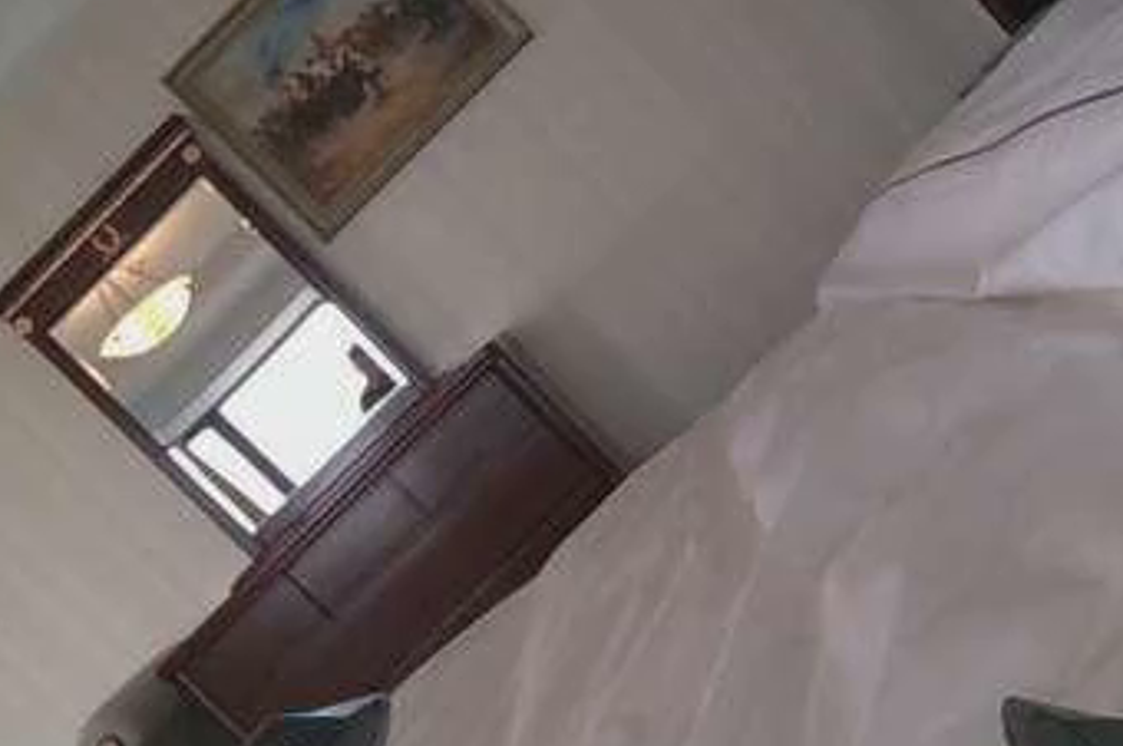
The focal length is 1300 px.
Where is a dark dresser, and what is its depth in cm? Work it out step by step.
Position in the image: (450, 500)
Endpoints: (213, 710), (563, 408)
Size in pixels = sqrt((563 - 213)^2 + (710 - 408)^2) = 462 px
True size ≈ 114.7 cm
Depth = focal length * true size / size in pixels = 1300 * 114.7 / 462 = 322.7 cm
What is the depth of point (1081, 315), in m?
0.847
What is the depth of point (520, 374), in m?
3.136
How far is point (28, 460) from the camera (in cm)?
357.6
